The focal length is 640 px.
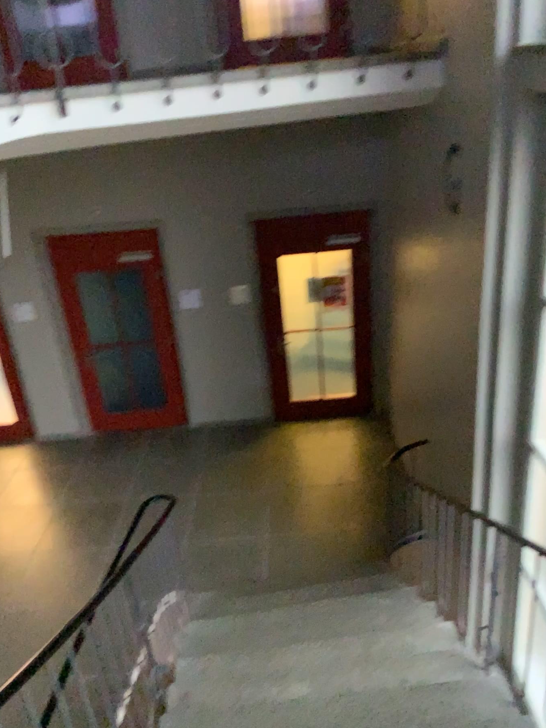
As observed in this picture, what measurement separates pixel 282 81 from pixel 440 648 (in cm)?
333

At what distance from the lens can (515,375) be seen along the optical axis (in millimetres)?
3532

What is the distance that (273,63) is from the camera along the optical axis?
3592mm

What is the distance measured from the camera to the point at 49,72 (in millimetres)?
3244

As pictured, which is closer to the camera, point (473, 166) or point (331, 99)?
point (473, 166)

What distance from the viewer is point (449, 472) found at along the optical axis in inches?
173

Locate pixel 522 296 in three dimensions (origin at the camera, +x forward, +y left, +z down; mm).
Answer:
(3357, -1309, -353)

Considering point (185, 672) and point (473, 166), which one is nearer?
point (473, 166)

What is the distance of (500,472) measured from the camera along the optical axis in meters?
3.71

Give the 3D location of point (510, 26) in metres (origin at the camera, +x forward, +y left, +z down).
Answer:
(2.88, -1.08, -1.53)

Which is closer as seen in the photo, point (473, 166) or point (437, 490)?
point (473, 166)

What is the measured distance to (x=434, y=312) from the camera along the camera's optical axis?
479cm

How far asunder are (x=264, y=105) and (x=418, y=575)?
326cm

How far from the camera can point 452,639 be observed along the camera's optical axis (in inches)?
140

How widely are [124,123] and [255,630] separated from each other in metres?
3.12

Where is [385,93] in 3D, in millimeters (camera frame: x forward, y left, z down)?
(3877, -687, -1650)

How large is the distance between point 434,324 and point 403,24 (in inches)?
82.1

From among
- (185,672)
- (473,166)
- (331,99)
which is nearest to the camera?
(473,166)

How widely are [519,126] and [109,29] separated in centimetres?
211

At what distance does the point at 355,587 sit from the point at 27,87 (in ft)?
12.5

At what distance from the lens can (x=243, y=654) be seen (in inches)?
145

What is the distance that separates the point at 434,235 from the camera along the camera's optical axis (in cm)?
448

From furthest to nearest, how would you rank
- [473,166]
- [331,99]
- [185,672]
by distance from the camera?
[331,99] → [185,672] → [473,166]
